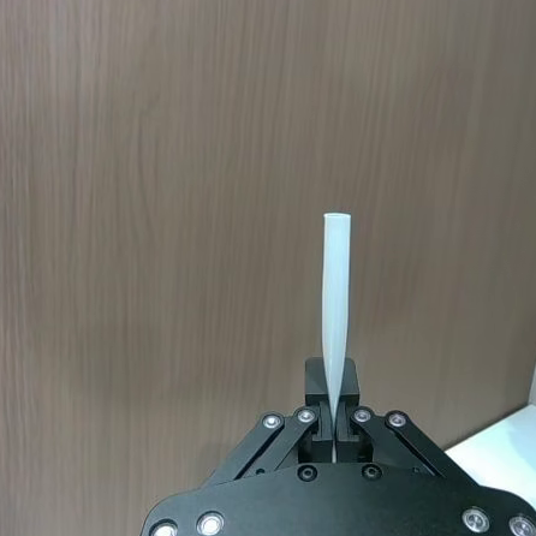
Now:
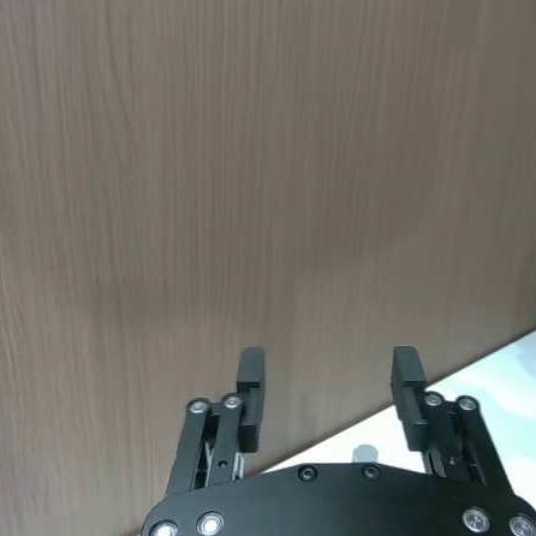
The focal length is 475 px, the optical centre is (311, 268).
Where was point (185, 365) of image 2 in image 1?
[185, 446]
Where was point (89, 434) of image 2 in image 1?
[88, 514]
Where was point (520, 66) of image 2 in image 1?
[511, 161]
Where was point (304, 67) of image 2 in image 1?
[311, 171]
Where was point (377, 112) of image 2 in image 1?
[377, 207]
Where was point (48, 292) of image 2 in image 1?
[64, 379]
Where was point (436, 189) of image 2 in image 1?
[431, 274]
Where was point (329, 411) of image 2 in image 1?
hidden
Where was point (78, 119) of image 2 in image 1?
[106, 224]
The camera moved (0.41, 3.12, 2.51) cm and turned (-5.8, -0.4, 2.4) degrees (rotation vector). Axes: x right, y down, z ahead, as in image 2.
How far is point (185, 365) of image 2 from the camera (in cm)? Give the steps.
In image 1: (185, 446)
Lens distortion: small
Corrected for the turn = (185, 446) rotated by (5.8, 0.4, -2.4) degrees = (199, 398)
Shift in y = 398 - 365 = 33 px
Pixels from centre = 398 - 268 = 130 px
Depth = (focal length * move down - pixels from centre * move ahead) / shift = (475 * 3.12 - 130 * 2.51) / 33 = (1482 - 326.3) / 33 = 1155.7 / 33 = 35.0 cm
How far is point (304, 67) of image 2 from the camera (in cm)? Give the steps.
In image 1: (311, 171)
Lens distortion: small
Corrected for the turn = (311, 171) rotated by (5.8, 0.4, -2.4) degrees = (309, 120)
Shift in y = 120 - 67 = 53 px
Pixels from centre = 120 - 268 = -148 px
Depth = (focal length * move down - pixels from centre * move ahead) / shift = (475 * 3.12 - (-148) * 2.51) / 53 = (1482 - (-371.48)) / 53 = 1853.48 / 53 = 35.0 cm
